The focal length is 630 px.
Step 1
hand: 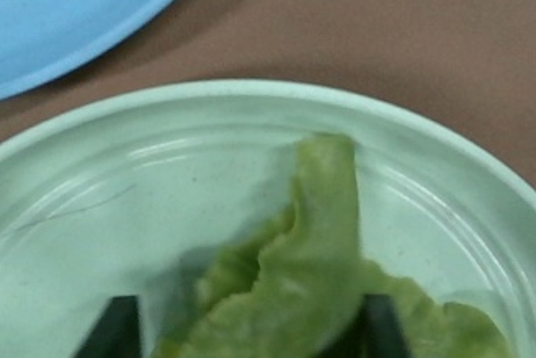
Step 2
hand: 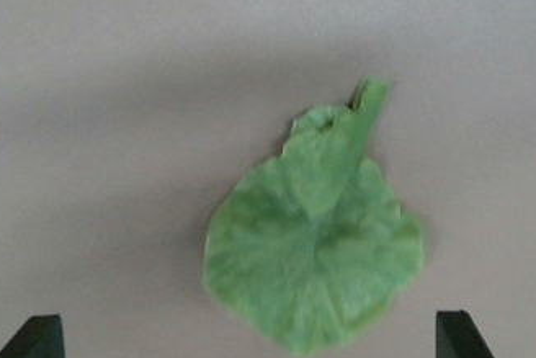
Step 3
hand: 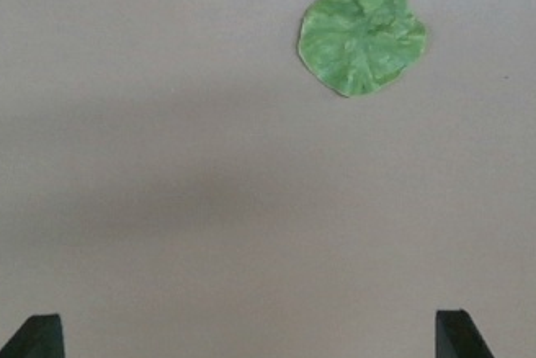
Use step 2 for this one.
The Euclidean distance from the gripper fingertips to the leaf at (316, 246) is 0.178 metres.
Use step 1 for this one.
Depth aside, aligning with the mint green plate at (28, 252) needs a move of 0.057 metres to the left and 0.018 metres up.
